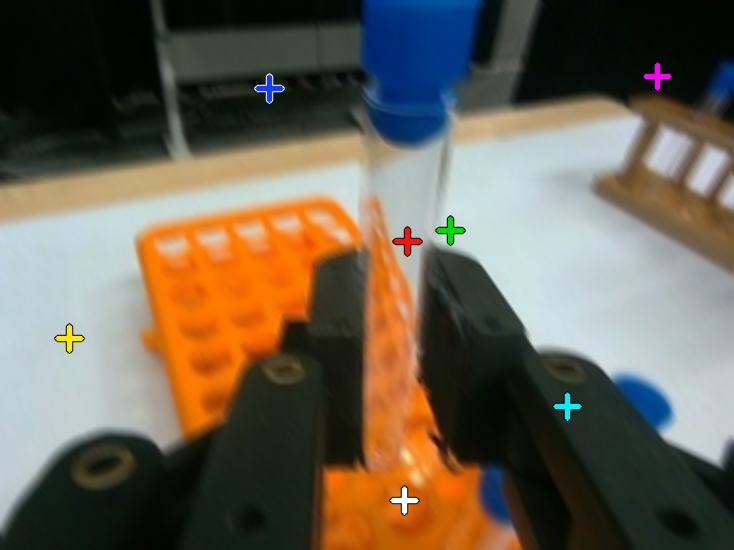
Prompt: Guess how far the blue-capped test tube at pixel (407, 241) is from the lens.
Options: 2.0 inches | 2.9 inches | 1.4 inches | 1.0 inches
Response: 2.9 inches

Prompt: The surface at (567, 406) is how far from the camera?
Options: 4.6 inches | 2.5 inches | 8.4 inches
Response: 2.5 inches

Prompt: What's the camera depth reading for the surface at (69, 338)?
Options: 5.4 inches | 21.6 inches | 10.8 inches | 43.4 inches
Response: 10.8 inches

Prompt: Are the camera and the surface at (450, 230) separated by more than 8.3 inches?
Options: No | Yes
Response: Yes

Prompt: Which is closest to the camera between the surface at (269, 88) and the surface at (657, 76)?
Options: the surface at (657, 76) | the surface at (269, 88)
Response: the surface at (657, 76)

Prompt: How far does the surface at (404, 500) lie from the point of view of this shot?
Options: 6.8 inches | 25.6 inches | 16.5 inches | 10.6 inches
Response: 6.8 inches

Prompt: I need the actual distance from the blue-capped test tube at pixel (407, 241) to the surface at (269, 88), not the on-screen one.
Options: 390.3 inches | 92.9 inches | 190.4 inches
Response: 92.9 inches

